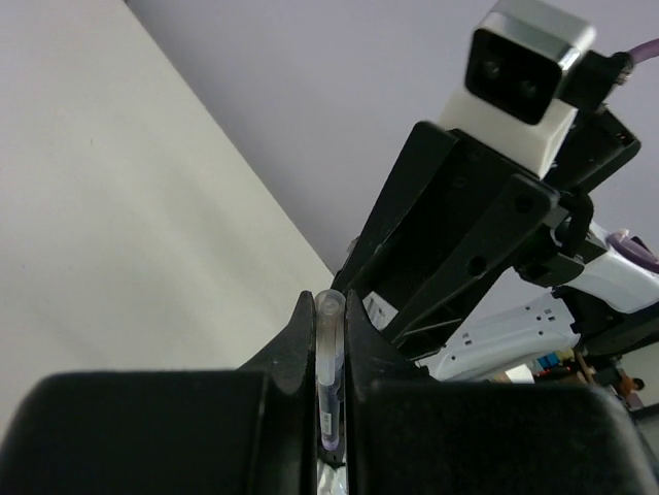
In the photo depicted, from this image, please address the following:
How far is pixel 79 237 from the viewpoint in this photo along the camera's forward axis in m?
0.402

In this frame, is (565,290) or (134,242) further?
(565,290)

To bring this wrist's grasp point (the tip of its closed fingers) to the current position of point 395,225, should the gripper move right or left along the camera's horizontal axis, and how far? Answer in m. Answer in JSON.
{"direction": "right", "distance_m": 0.030}

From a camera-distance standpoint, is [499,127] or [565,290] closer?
[499,127]

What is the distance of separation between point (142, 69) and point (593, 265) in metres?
0.682

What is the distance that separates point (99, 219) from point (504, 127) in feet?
1.364

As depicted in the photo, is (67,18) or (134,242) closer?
(134,242)

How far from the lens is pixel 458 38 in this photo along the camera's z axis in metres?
0.650

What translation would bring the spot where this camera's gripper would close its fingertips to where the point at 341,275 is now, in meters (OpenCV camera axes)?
(0.004, -0.006, 0.037)

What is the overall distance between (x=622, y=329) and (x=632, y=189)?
336 millimetres

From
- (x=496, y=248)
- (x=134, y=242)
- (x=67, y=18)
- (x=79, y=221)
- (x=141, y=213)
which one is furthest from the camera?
(x=67, y=18)

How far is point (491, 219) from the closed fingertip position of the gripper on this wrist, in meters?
0.081

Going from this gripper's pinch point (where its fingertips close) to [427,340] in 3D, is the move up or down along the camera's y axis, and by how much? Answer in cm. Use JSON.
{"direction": "down", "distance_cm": 3.0}

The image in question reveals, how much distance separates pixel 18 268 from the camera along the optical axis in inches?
13.44

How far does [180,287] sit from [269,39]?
494 mm

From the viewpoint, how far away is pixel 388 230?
18.7 centimetres

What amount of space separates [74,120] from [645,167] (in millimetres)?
831

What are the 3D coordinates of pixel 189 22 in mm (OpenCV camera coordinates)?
(-271, -424, 747)

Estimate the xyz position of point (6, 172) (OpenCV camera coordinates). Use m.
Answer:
(-0.310, -0.072, 0.377)

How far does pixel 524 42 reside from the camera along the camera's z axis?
153mm

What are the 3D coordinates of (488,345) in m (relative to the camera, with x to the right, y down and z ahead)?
(0.188, 0.119, 0.494)

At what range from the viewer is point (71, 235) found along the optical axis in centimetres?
39.6

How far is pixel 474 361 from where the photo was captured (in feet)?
1.627

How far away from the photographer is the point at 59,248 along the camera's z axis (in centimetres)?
38.0

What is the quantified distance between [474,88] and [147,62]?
658 mm

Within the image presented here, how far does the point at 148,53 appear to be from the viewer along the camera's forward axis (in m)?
0.683

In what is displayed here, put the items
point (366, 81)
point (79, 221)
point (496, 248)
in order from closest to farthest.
point (496, 248), point (79, 221), point (366, 81)
